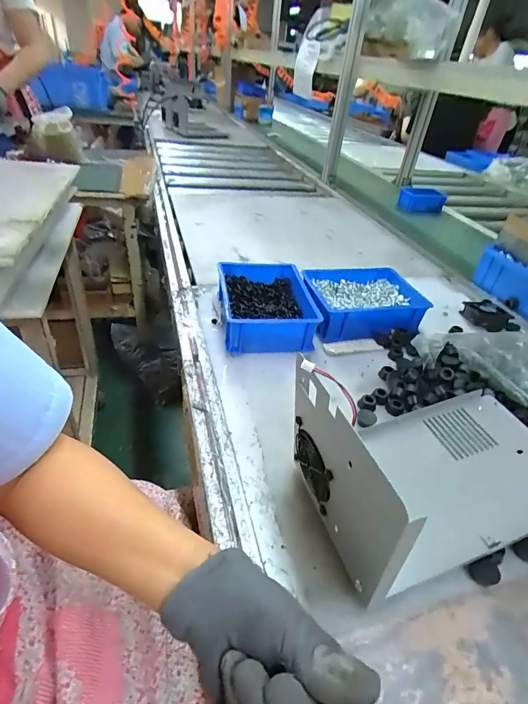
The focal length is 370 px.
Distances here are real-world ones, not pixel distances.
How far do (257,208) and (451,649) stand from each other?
107.6cm

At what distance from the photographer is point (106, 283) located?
1395 millimetres

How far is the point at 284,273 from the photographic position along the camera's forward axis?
697mm

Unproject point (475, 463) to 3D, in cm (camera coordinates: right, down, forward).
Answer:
(23.1, 12.2, 40.9)

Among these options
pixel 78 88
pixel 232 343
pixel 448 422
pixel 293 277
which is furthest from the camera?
pixel 78 88

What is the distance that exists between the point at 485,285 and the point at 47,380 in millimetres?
915

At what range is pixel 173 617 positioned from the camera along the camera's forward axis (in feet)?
0.834

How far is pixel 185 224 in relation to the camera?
1034 mm

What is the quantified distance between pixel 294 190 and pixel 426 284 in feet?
2.680

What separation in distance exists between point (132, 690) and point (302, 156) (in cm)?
199.4

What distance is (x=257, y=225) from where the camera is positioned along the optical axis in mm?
1057

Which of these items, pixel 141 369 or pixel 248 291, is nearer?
pixel 248 291

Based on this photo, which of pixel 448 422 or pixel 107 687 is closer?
pixel 107 687

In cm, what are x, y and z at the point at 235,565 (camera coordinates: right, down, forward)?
(-2.0, 14.8, 25.8)

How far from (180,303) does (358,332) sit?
0.322 metres

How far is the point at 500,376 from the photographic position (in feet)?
1.597

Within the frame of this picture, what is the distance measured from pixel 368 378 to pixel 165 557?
1.303 feet

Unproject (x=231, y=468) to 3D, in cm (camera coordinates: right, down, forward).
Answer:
(-3.7, 12.9, 41.7)

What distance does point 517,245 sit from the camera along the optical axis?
2.595 feet

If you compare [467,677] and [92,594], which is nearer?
[467,677]

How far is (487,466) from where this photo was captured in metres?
0.404

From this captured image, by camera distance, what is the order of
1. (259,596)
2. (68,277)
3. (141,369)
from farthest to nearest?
1. (141,369)
2. (68,277)
3. (259,596)

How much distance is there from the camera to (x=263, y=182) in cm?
153.3
